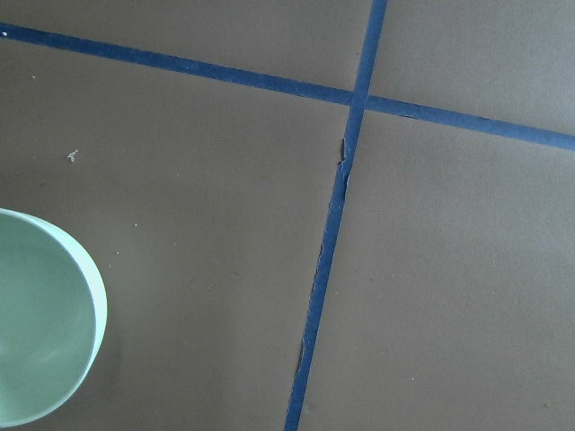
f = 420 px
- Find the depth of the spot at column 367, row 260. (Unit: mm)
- 301 mm
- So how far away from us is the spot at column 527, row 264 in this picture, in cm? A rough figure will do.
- 30 cm
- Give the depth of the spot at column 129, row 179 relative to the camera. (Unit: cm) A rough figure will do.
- 30 cm
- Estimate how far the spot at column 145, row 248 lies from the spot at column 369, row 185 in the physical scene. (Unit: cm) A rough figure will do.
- 17 cm
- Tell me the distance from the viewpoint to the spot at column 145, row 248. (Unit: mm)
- 300 mm
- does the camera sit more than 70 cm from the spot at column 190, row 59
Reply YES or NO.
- NO
